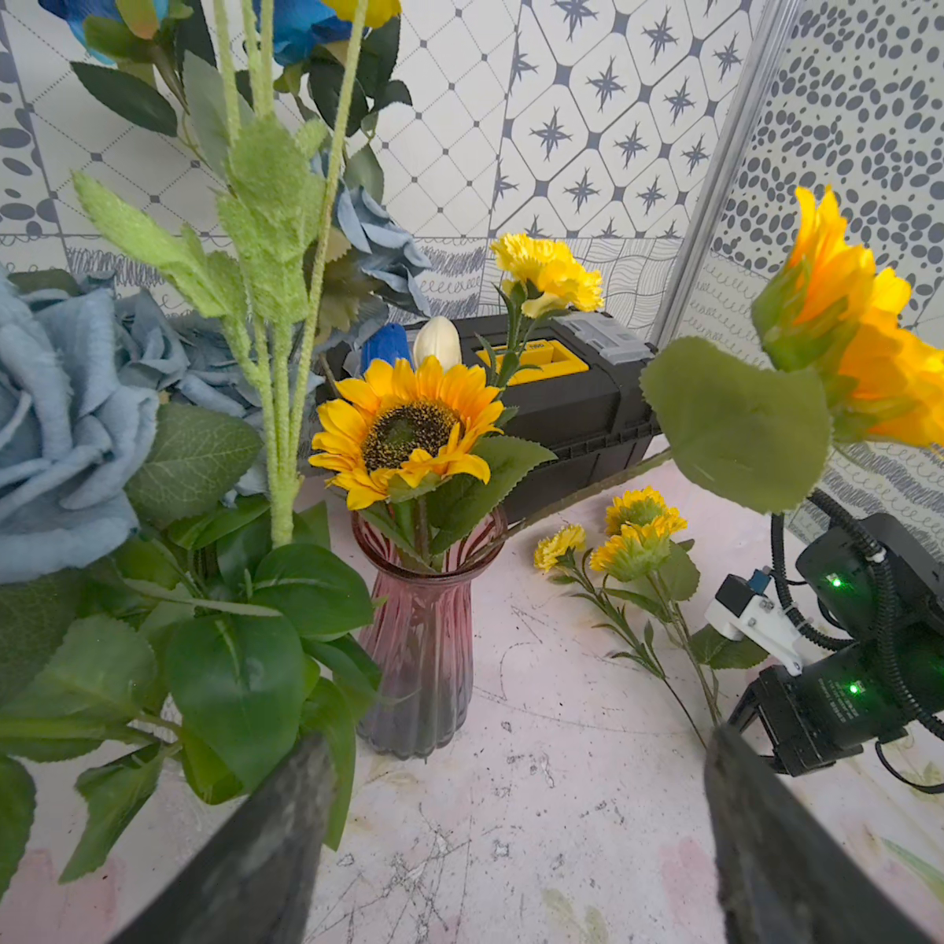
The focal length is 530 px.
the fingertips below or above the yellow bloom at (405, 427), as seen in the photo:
Below
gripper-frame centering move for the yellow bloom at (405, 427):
Left 5.8cm and down 2.2cm
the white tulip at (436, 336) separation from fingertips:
30.3cm
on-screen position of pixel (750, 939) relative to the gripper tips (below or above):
Below
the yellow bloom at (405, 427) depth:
27.4cm
